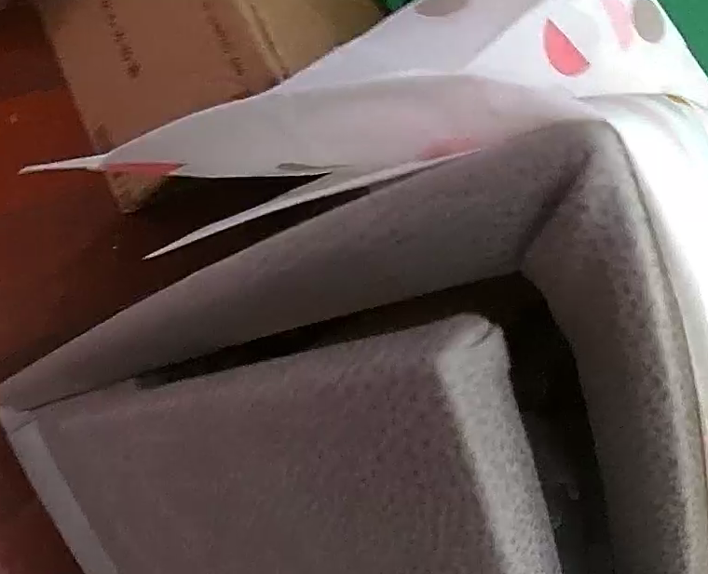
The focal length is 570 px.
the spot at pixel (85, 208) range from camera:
48.8cm
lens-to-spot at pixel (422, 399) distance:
7.9cm
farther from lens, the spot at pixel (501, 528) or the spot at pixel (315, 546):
the spot at pixel (315, 546)
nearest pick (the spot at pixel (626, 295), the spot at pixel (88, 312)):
the spot at pixel (626, 295)
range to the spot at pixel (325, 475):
9.8cm
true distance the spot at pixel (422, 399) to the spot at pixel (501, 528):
2.4cm
